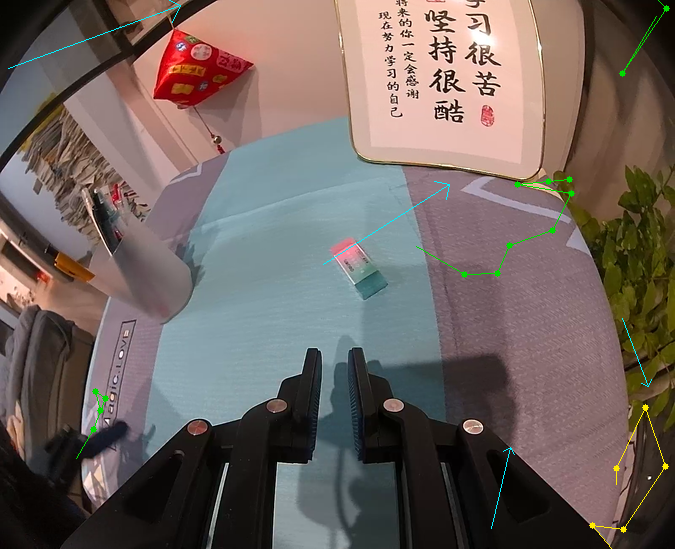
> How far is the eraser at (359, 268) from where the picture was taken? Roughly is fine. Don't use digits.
eighteen centimetres
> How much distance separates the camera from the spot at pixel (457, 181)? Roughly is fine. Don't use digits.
twenty-one centimetres
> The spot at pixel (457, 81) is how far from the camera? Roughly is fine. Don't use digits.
sixteen centimetres
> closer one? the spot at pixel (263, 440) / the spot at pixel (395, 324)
the spot at pixel (263, 440)
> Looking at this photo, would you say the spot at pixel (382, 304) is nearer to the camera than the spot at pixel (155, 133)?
yep
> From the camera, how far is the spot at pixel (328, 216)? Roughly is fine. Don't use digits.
twenty-three centimetres
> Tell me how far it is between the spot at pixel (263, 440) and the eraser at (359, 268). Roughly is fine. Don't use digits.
thirteen centimetres
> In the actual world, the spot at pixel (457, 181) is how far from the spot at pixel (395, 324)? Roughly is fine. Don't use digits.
fifteen centimetres
